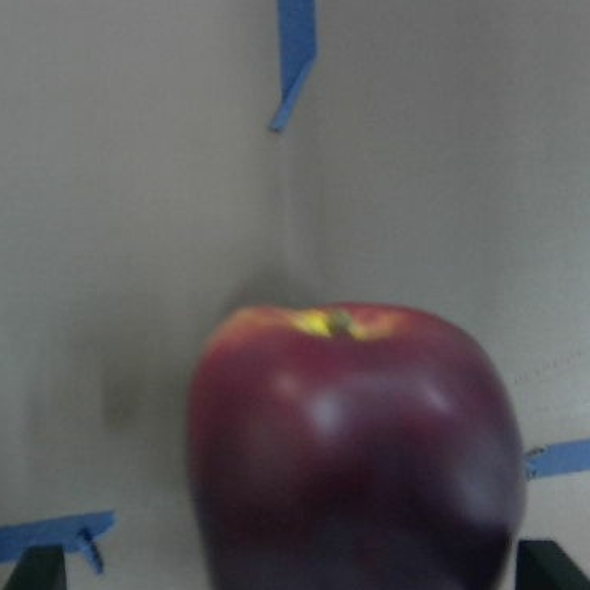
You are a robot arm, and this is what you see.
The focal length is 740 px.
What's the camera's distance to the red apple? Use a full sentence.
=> The red apple has a depth from the camera of 6.6 in.
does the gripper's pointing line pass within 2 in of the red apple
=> yes
